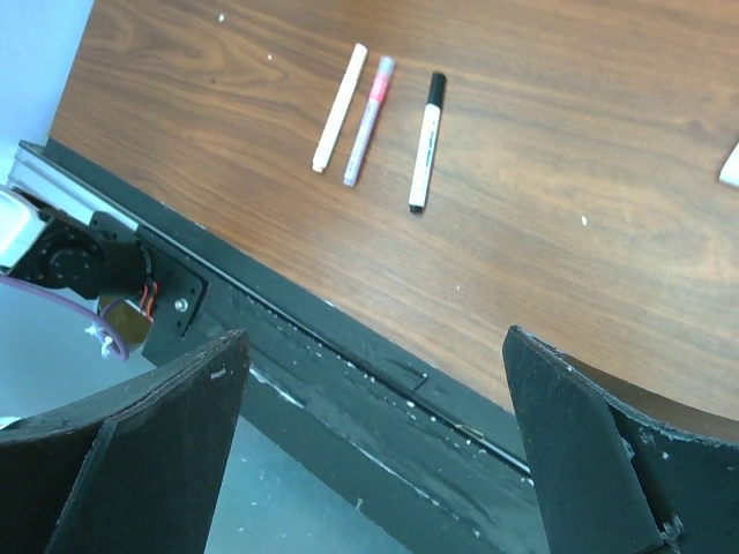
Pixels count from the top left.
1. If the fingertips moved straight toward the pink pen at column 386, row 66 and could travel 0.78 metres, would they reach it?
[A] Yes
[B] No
[A]
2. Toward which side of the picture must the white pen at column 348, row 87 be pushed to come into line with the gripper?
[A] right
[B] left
[A]
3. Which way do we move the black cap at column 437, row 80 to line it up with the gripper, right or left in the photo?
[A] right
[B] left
[B]
